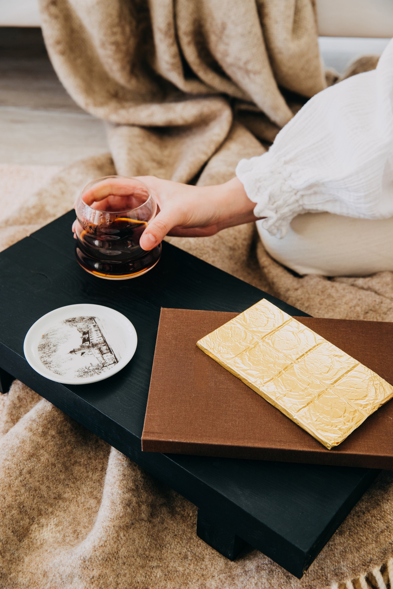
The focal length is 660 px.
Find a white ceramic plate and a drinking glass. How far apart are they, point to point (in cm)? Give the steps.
White ceramic plate: at (80, 343), depth ≈ 66.7 cm
Drinking glass: at (115, 228), depth ≈ 70.1 cm
Difference across the image ≈ 12.4 cm
Depth difference = 70.1 - 66.7 = 3.4 cm
Straight-line distance = sqrt(difference across the image^2 + depth difference^2) = sqrt(12.4^2 + 3.4^2) = 12.9 cm
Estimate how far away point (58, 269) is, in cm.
75.7
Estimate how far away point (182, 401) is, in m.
0.601
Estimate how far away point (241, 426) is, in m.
0.585
